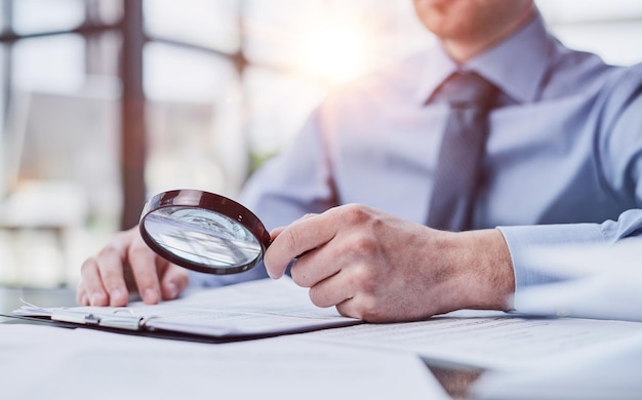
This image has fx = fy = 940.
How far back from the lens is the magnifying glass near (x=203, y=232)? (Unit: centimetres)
62.0 centimetres.
